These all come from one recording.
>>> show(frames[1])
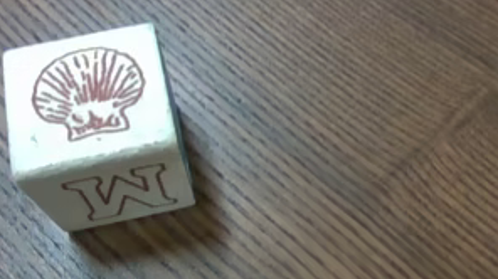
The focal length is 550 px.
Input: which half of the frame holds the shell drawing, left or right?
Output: left
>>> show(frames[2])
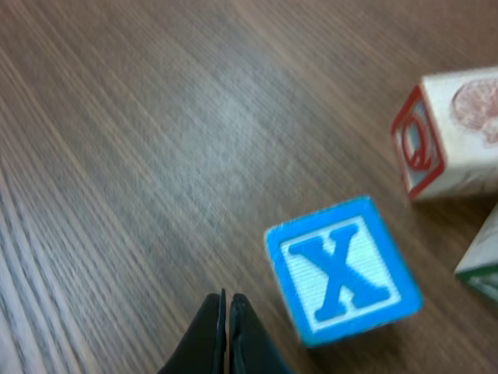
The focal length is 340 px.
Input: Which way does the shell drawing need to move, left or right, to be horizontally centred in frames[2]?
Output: left
